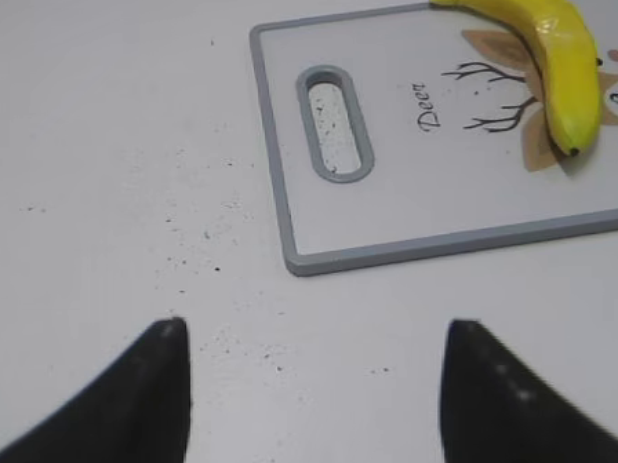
Which side of the fingers is the board located at 437,244 on, and how far over? (in centimeters) -> 7.6 cm right
How far must you still advance to be level with the board located at 437,244? (in centimeters) -> 26.3 cm
